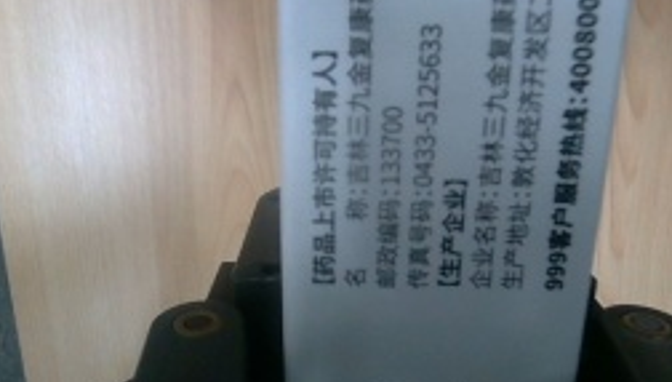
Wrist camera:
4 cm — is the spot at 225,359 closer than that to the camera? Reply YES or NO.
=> NO
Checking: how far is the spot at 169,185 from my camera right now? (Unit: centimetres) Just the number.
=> 30.8
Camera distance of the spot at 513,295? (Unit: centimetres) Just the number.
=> 6.7
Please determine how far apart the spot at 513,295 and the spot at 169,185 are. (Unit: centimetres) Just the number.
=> 26.5
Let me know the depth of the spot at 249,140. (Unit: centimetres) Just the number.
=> 30.7
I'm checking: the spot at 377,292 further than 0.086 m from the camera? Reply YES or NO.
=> NO
